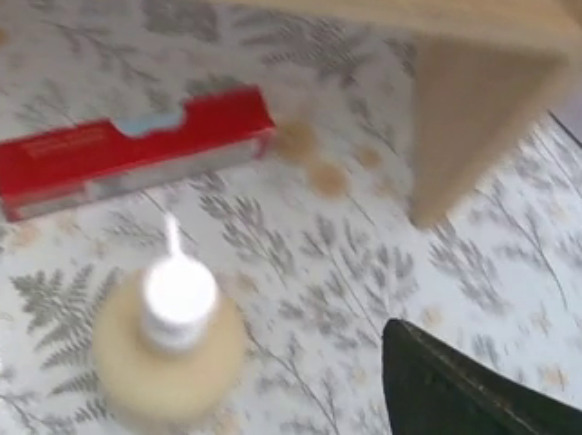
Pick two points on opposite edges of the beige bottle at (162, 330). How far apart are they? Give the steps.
Real size ≈ 7.3 cm
Opposite edges: (112, 294), (234, 381)
Size in pixels = √((234 - 112)² + (381 - 294)²) = 150 px
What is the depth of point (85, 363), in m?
0.455
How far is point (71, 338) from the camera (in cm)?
46.0
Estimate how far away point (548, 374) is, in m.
0.476
